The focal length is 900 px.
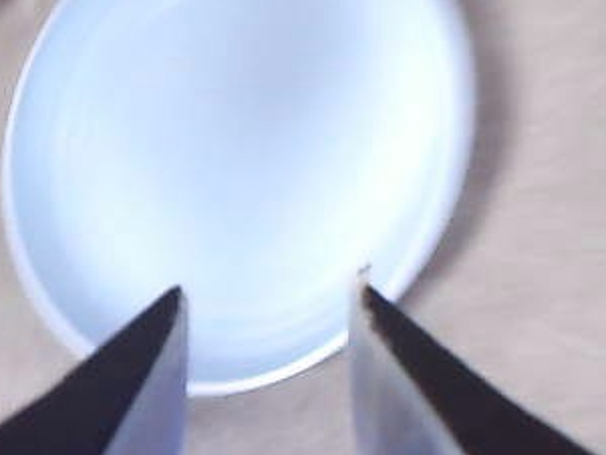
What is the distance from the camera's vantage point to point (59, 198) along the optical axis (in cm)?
38.1

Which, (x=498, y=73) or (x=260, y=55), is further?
(x=260, y=55)

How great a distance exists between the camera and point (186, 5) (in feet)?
1.261

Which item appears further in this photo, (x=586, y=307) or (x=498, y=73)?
(x=498, y=73)

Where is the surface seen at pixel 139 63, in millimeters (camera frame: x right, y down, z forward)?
(-71, -71, 387)

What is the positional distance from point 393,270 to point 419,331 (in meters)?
0.198

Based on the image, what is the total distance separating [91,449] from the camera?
0.087 m

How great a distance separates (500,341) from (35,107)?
0.216 metres

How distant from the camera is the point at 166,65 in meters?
0.384

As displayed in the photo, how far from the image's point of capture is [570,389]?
0.295 metres

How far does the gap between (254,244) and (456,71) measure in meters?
0.102

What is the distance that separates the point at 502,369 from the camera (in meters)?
0.305

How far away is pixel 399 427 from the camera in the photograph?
0.106 meters

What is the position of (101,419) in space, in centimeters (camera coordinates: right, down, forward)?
(-2.0, 1.9, 9.2)

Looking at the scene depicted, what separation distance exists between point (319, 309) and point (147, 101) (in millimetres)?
121

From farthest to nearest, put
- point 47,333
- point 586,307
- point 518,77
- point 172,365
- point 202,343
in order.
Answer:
1. point 47,333
2. point 202,343
3. point 518,77
4. point 586,307
5. point 172,365

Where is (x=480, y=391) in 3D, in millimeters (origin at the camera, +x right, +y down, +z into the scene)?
(19, 18, 102)

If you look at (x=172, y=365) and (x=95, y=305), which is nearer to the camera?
(x=172, y=365)

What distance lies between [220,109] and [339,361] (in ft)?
0.372

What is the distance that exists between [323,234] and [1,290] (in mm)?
154

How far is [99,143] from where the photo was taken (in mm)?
387

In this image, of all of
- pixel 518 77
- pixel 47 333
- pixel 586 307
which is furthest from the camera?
pixel 47 333

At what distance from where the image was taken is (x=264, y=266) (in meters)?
0.347
